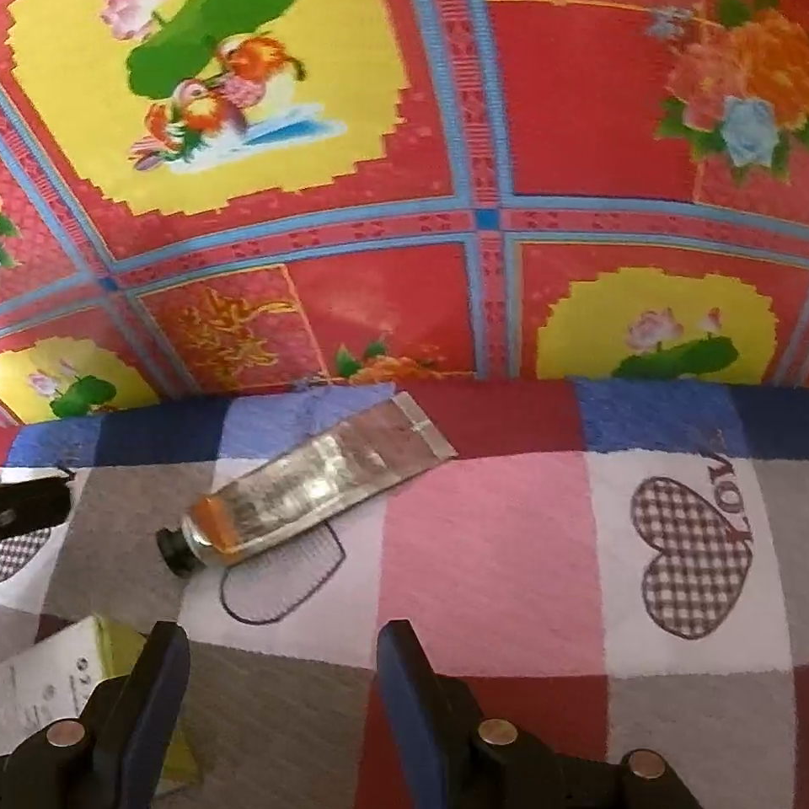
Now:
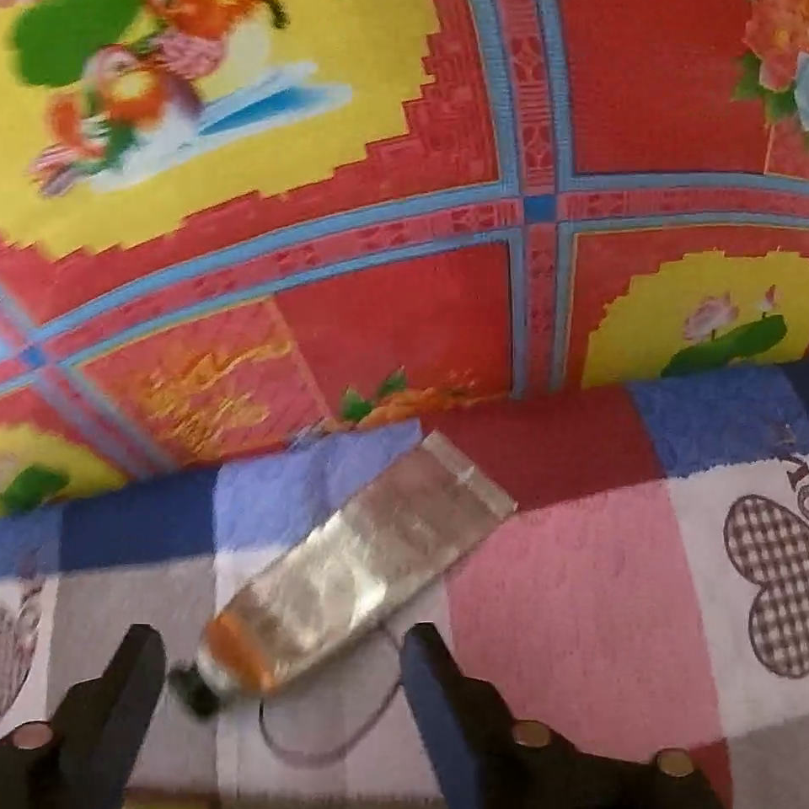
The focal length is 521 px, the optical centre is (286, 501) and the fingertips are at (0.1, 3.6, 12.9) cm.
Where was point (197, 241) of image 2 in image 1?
[236, 217]
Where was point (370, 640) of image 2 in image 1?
[317, 531]
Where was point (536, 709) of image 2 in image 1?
[438, 611]
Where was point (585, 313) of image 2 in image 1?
[533, 309]
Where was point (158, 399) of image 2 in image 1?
[195, 333]
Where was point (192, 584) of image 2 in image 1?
[194, 481]
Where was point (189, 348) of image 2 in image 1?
[222, 296]
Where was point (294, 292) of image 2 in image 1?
[301, 264]
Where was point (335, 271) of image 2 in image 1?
[332, 252]
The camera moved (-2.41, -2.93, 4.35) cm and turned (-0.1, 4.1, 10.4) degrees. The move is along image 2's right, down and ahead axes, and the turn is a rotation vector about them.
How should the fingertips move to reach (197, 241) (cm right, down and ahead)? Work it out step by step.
Match in image 1: (236, 217)
Lens distortion: too large to triangulate
Estimated depth: about 11.3 cm
Right of the camera: about -2.1 cm
Down from the camera: about -6.3 cm
Offset = (right, down, depth) - fingertips = (-2.1, -6.3, 11.3) - (0.1, 3.6, 12.9) = (-2.2, -9.9, -1.6) cm
Between the fingers? no
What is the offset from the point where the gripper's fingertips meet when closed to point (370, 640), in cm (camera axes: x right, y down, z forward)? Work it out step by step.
Match in image 1: (317, 531)
Lens distortion: small
Corrected for the turn = (317, 531) rotated by (0.1, -4.1, -10.4) degrees = (285, 527)
Parallax in y = 527 - 640 = -113 px
Pixels from centre = 527 - 501 = 26 px
Depth = (focal length * move down - pixels from centre * move ahead) / parallax = (521 * (-2.93) - 26 * 4.35) / (-113) = (-1526.53 - 113.1) / (-113) = -1639.63 / (-113) = 14.5 cm
Right of the camera = (x - centre x) * depth / focal length = (370 - 286) * 14.5 / 521 = 2.3 cm
Down from the camera = (y - centre y) * depth / focal length = (640 - 501) * 14.5 / 521 = 3.9 cm
Offset = (right, down, depth) - fingertips = (2.3, 3.9, 14.5) - (0.1, 3.6, 12.9) = (2.2, 0.3, 1.6) cm
Between the fingers? maybe
